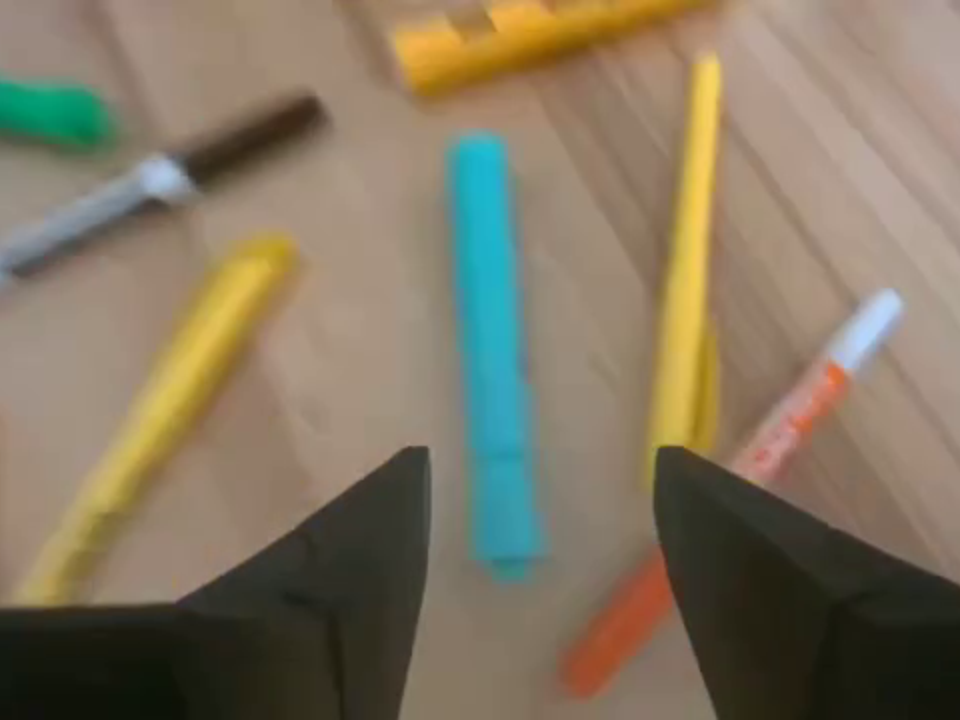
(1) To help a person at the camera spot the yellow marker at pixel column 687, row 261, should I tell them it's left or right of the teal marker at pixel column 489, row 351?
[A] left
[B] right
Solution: [B] right
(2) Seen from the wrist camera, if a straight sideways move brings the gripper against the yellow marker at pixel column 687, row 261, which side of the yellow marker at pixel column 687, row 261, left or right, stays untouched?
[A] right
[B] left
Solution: [A] right
